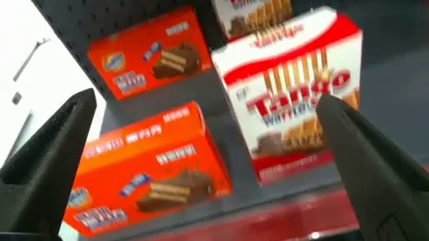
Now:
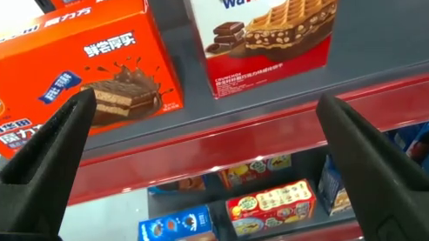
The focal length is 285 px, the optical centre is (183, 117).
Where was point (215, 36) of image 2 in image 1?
[258, 142]
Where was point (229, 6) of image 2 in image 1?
[268, 124]
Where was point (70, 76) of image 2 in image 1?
[143, 176]
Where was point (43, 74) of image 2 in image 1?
[123, 176]
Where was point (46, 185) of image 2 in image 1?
on the gripper
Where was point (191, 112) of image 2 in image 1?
[239, 198]
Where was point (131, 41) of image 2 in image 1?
[192, 150]
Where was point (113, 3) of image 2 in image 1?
[178, 124]
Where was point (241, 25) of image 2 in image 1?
[279, 133]
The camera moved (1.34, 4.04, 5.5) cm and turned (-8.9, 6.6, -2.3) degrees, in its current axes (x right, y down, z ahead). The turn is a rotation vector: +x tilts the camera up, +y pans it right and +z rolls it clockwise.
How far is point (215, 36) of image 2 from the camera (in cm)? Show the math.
Match in image 1: (258, 142)
Lens distortion: small
Corrected for the turn = (258, 142) rotated by (8.9, -6.6, 2.3) degrees = (223, 100)
Disparity in y = 100 - 36 = 64 px
Pixels from centre = 100 - 117 = -17 px
Depth = (focal length * move down - pixels from centre * move ahead) / disparity = (285 * 4.04 - (-17) * 5.5) / 64 = (1151.4 - (-93.5)) / 64 = 1244.9 / 64 = 19.5 cm
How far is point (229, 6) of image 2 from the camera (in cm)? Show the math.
Match in image 1: (268, 124)
Lens distortion: small
Corrected for the turn = (268, 124) rotated by (8.9, -6.6, 2.3) degrees = (234, 83)
Disparity in y = 83 - 6 = 77 px
Pixels from centre = 83 - 117 = -34 px
Depth = (focal length * move down - pixels from centre * move ahead) / disparity = (285 * 4.04 - (-34) * 5.5) / 77 = (1151.4 - (-187)) / 77 = 1338.4 / 77 = 17.4 cm
